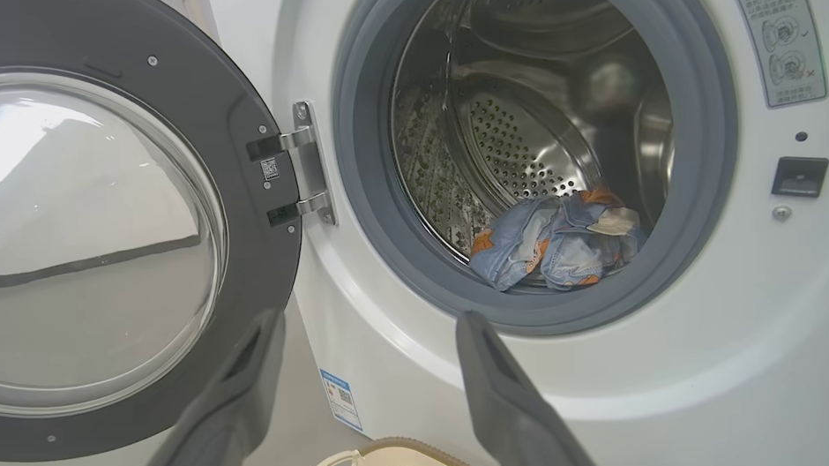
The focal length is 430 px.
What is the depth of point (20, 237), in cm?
35.8
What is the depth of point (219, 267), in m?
0.453
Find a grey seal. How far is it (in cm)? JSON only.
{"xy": [707, 156], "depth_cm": 25.1}
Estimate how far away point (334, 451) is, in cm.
71.3
